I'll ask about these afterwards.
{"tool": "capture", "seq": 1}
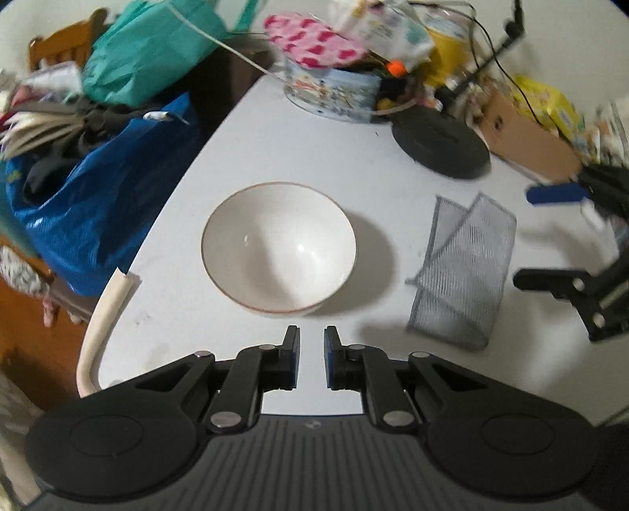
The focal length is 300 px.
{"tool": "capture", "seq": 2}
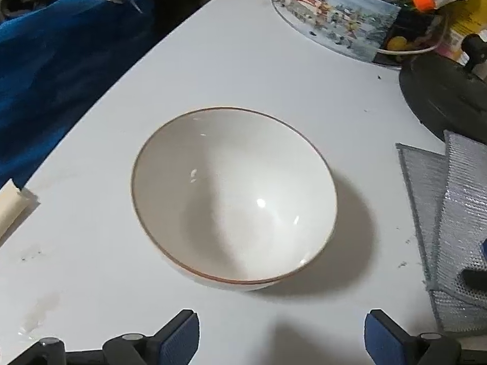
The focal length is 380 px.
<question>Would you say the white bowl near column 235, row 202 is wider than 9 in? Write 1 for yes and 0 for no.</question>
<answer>0</answer>
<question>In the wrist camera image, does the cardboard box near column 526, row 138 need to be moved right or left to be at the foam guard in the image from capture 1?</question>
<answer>Left</answer>
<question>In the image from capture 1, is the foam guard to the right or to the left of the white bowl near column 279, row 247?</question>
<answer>Left</answer>
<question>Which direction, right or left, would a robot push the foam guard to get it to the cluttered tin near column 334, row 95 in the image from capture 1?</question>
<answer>Right</answer>
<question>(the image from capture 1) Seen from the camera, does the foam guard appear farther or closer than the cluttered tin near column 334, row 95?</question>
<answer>Closer</answer>
